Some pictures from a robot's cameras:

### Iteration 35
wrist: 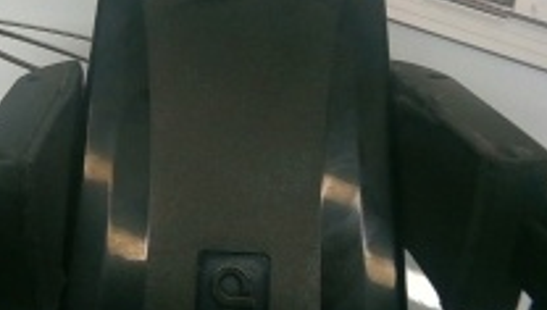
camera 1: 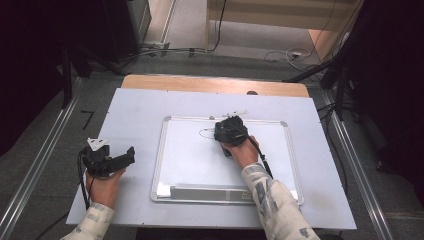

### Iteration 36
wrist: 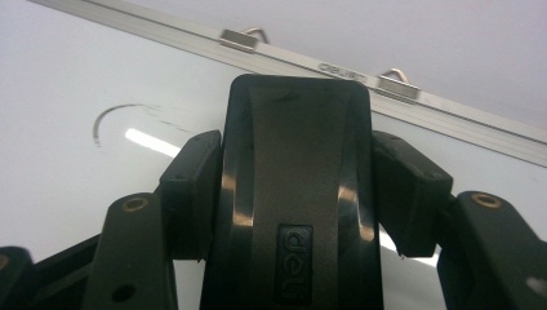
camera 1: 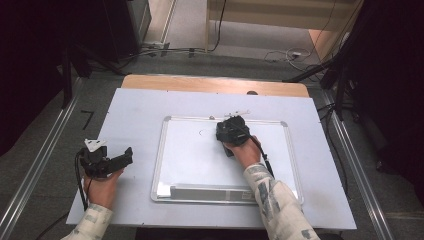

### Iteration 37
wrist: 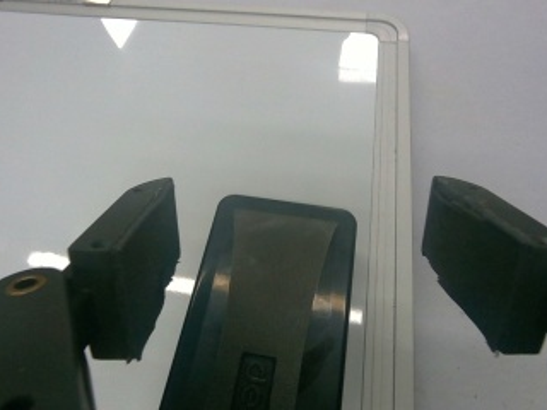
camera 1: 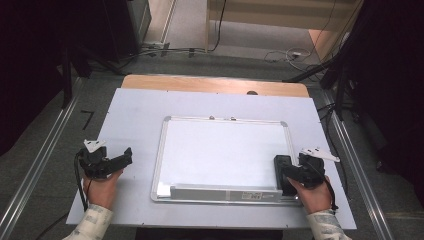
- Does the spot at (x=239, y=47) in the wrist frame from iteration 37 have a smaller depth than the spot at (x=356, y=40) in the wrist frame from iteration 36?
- nope
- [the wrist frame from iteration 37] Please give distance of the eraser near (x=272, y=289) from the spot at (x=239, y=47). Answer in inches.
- 6.4 in
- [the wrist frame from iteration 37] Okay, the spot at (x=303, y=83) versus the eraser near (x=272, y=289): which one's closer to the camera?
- the eraser near (x=272, y=289)
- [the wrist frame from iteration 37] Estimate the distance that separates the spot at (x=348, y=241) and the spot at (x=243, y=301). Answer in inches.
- 1.6 in
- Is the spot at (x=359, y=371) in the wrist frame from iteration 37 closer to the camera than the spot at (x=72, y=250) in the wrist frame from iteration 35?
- nope
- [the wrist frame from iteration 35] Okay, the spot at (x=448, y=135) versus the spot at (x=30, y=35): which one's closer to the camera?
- the spot at (x=448, y=135)
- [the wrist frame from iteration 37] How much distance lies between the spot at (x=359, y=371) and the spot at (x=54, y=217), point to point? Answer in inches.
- 5.8 in
